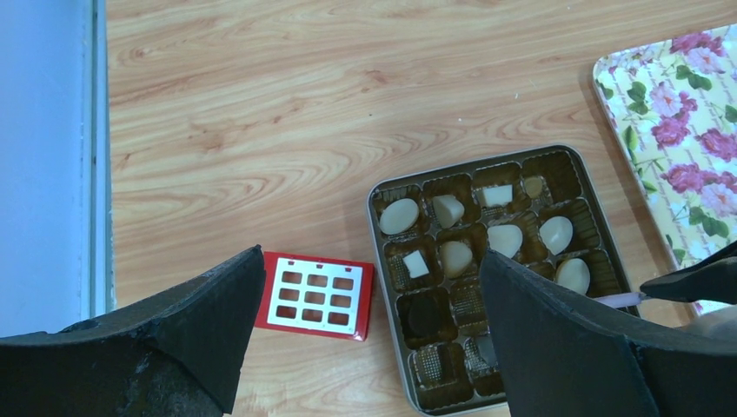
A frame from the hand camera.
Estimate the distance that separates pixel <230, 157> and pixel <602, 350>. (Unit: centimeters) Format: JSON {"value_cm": 37.2}
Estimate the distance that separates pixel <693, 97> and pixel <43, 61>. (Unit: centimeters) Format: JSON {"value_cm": 68.1}
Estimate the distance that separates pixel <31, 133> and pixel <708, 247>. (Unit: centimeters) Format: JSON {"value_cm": 66.0}
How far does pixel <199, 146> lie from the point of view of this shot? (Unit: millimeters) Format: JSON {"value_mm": 385}
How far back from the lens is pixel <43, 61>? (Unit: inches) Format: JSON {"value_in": 16.0}
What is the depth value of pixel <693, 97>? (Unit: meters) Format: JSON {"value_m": 0.371}
